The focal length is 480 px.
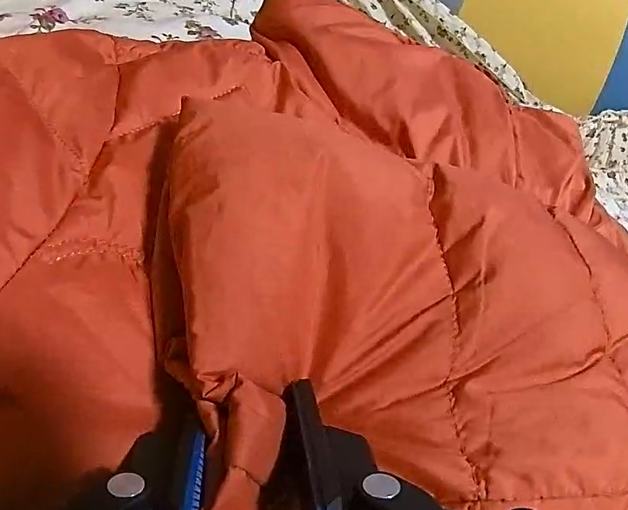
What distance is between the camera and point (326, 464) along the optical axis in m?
0.084

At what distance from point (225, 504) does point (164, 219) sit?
0.077m

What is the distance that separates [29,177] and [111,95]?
0.053 m

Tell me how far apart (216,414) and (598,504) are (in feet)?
0.422

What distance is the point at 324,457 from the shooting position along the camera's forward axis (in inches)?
3.40

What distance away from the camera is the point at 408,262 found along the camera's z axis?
0.146m

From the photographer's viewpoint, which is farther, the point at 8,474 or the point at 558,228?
the point at 558,228

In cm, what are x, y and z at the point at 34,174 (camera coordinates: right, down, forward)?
(-7.6, -2.3, 11.5)

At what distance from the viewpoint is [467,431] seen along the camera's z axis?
12.6 cm

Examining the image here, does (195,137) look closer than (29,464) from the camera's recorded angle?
No

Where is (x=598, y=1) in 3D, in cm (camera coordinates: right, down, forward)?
(65.1, -56.3, 82.3)

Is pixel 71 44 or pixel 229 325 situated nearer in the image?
pixel 229 325

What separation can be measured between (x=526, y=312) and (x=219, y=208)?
0.356 feet

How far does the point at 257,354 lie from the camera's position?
111mm

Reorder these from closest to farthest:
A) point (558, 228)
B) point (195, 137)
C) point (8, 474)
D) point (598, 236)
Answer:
1. point (8, 474)
2. point (195, 137)
3. point (558, 228)
4. point (598, 236)

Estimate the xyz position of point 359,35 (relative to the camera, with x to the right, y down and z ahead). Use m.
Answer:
(0.025, -0.111, 0.226)

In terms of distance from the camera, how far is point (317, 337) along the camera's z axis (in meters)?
0.125

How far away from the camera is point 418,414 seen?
0.415 ft

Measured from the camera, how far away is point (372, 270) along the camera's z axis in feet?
0.451

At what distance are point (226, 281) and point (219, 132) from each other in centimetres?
4.8

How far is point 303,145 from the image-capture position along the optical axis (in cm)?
14.3

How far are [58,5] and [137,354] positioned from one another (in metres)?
0.279

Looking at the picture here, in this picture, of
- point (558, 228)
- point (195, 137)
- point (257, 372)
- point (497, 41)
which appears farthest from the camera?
point (497, 41)
